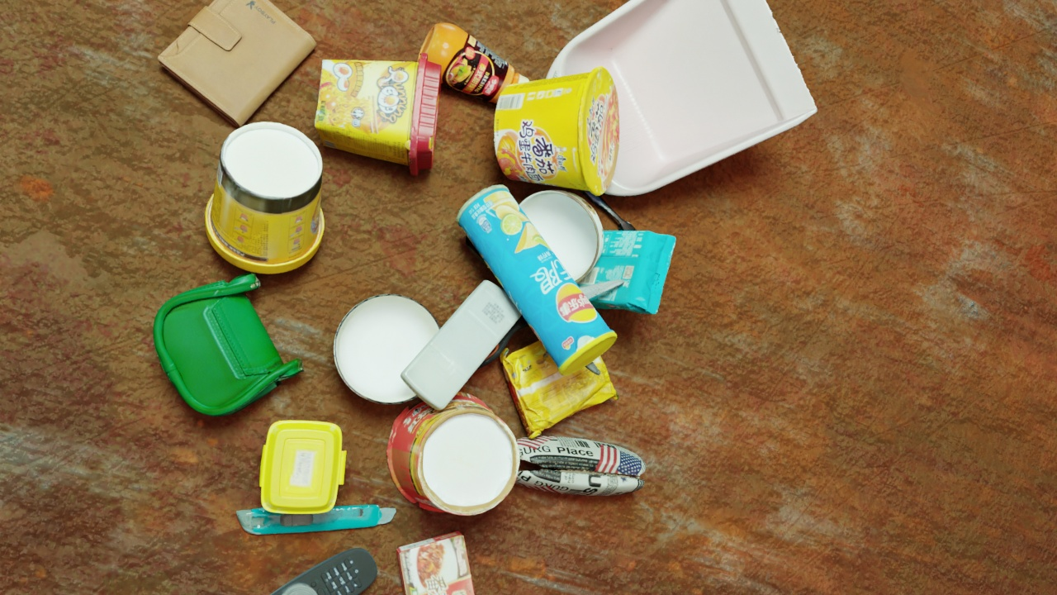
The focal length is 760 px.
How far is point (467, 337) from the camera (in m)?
0.80
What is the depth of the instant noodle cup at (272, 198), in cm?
75.8
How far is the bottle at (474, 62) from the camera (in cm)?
89.1
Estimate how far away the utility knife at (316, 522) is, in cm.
81.3
